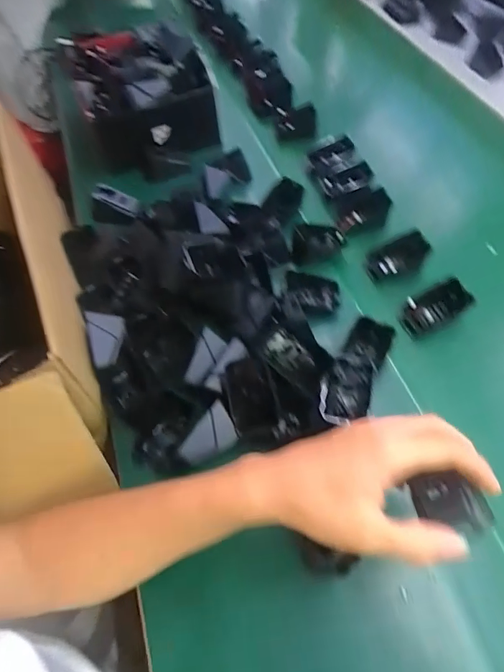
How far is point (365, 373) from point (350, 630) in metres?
0.237

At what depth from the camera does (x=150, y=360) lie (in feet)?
1.422

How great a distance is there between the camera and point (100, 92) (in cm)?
59.6

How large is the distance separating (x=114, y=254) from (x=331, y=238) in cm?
27.0

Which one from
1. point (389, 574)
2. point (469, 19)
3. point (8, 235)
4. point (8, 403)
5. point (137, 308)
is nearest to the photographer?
point (8, 403)

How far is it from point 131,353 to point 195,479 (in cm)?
18.9

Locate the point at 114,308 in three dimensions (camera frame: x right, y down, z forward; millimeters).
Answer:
(-152, -31, 463)

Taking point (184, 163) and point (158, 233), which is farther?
point (184, 163)

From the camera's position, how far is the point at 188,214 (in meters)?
0.565

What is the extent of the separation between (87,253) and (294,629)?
1.517 feet

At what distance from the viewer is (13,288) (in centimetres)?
70.5

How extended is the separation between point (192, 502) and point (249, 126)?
2.068 feet

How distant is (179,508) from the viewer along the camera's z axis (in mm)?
287

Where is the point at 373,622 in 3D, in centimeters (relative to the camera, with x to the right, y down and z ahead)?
(11.2, 26.3, 39.0)

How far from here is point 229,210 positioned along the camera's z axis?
1.852ft

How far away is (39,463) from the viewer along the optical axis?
13.64 inches

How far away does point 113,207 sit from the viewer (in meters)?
0.570

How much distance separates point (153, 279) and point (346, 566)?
337mm

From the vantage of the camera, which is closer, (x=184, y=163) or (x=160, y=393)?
(x=160, y=393)

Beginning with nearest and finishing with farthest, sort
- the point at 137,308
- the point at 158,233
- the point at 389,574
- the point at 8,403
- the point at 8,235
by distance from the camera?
the point at 8,403 → the point at 389,574 → the point at 137,308 → the point at 158,233 → the point at 8,235

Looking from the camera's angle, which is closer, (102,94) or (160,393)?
(160,393)

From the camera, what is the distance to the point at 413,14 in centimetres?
93.3

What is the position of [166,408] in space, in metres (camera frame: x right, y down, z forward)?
(-0.084, 0.071, 0.414)
